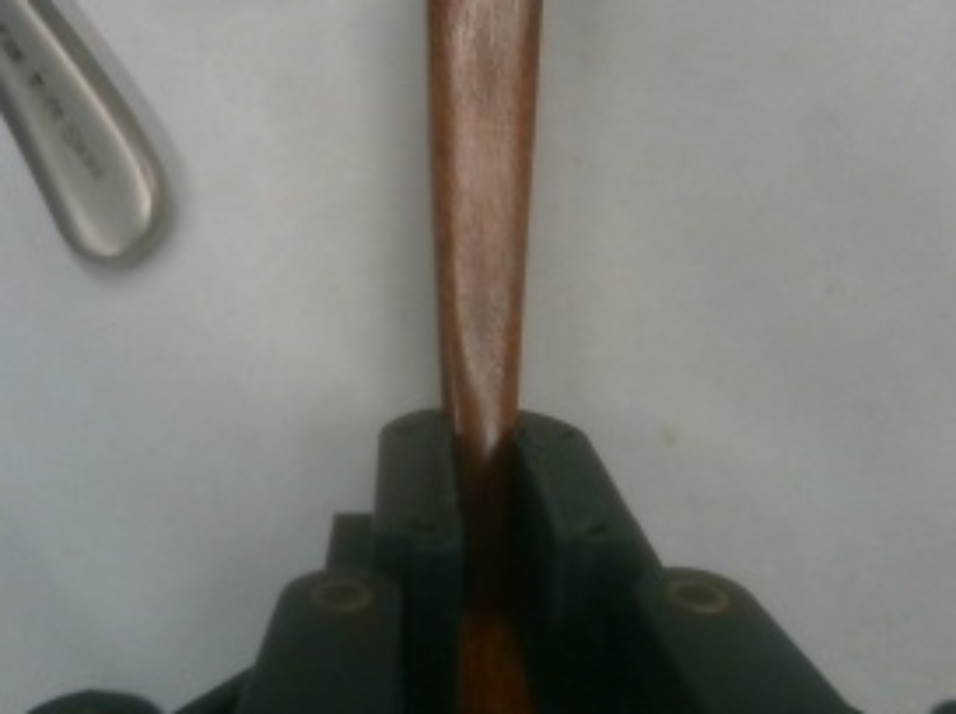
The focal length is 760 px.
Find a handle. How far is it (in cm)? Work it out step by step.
Pixel: (92, 162)
Edge pixels: (16, 139), (115, 86)
Apparent span = sqrt((115 - 16)**2 + (139 - 86)**2) = 112 px
Actual span ~ 1.7 cm
Depth = focal length * actual span / apparent span = 760 * 1.7 / 112 = 11.5 cm
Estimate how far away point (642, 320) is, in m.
0.119
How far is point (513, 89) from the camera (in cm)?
8.5
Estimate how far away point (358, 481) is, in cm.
11.9
